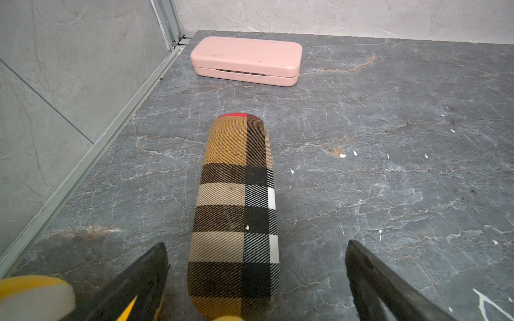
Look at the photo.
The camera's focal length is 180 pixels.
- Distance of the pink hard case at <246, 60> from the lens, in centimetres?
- ~24.9 centimetres
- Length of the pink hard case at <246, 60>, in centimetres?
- ~15.9 centimetres
